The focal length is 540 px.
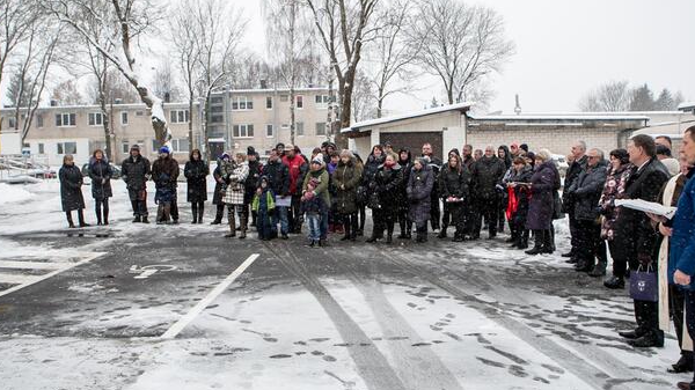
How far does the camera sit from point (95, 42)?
26.3 metres

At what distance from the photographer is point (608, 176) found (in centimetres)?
698

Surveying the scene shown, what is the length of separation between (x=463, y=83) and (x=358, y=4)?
23596mm

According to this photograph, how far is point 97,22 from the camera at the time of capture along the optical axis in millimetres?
30185

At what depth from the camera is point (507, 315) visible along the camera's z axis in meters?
5.97

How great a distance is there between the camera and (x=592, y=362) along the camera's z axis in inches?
180

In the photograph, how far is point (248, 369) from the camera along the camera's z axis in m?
4.40

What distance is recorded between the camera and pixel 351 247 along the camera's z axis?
1061 cm

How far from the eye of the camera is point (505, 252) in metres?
9.87

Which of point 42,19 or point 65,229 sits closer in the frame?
point 65,229

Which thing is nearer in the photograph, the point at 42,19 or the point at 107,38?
the point at 107,38

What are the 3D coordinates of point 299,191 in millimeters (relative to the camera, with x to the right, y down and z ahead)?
(-1052, -78, 11893)

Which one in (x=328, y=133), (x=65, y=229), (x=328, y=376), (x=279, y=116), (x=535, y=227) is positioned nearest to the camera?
(x=328, y=376)

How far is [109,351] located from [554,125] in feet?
64.2

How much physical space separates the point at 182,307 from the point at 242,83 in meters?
65.8

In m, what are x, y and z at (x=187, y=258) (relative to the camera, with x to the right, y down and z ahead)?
(-2.78, 1.10, 9.45)

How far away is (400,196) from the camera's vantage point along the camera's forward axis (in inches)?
441

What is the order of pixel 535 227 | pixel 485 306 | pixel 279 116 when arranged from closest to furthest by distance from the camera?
pixel 485 306 < pixel 535 227 < pixel 279 116

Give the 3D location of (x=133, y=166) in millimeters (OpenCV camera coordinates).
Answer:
(-5335, -726, 13580)

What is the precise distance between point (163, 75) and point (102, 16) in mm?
41798

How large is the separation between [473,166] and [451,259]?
299 cm

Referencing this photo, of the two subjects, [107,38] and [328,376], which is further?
[107,38]

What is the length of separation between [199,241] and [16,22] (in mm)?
34877
